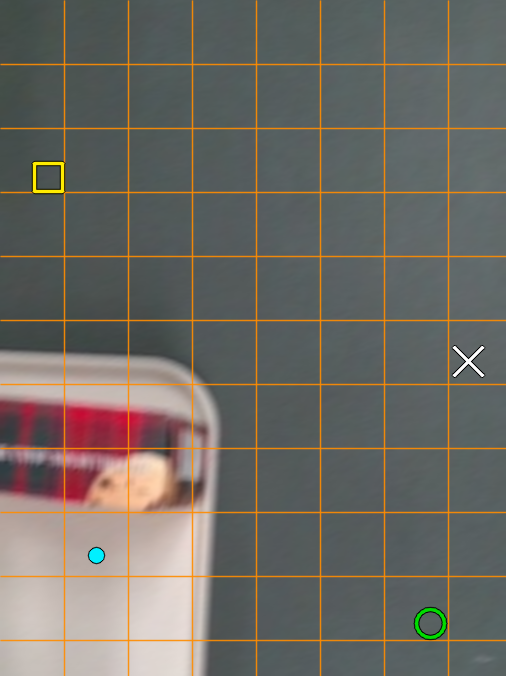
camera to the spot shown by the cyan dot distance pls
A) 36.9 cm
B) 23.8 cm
A) 36.9 cm
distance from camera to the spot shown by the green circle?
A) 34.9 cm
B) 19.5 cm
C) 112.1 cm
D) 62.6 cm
A) 34.9 cm
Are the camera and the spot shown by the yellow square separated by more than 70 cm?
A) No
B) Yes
A) No
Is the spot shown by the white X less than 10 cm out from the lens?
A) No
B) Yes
A) No
